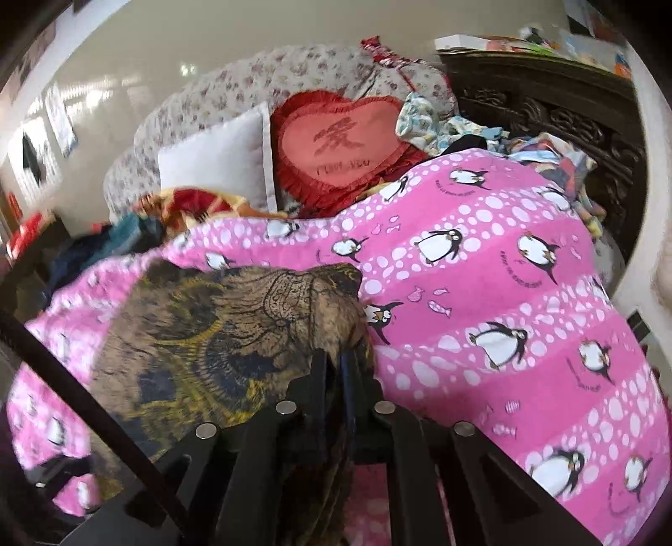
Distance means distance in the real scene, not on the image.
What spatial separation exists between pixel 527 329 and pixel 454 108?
733 mm

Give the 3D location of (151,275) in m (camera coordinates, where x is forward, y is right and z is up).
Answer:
(0.197, -0.166, 0.012)

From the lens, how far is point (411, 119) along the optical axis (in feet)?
1.547

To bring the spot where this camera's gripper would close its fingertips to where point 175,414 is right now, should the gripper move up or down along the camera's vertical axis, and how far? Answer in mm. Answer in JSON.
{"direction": "down", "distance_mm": 32}

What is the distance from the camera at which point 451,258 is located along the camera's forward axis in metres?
0.241

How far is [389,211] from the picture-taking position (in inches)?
13.10

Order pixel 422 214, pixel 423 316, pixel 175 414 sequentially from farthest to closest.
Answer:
pixel 422 214, pixel 423 316, pixel 175 414

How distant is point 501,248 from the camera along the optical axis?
8.37 inches

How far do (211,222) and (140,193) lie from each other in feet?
1.992

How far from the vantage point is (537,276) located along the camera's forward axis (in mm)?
188

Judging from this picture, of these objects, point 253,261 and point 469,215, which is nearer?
point 469,215

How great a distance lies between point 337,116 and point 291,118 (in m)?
0.137

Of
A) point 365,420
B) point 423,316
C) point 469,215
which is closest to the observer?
point 365,420

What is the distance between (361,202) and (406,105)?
1.166 ft

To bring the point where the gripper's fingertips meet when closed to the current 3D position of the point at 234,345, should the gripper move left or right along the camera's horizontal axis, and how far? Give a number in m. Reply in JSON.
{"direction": "left", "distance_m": 0.054}

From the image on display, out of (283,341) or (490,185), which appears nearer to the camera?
(283,341)

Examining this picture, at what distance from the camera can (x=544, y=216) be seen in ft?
0.669

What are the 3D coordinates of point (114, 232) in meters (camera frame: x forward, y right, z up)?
(0.547, -0.641, 0.166)

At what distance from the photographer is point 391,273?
0.876 ft

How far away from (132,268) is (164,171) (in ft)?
1.315

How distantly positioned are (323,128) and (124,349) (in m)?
0.621

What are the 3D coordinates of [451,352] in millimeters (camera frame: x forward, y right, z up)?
(185, 96, -51)

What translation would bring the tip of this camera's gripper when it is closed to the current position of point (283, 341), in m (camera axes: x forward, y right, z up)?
(0.002, -0.026, 0.009)

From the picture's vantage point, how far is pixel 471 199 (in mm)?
256

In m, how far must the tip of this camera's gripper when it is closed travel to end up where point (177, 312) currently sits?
0.112

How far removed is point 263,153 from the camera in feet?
1.948

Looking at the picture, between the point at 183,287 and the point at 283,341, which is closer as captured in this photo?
the point at 283,341
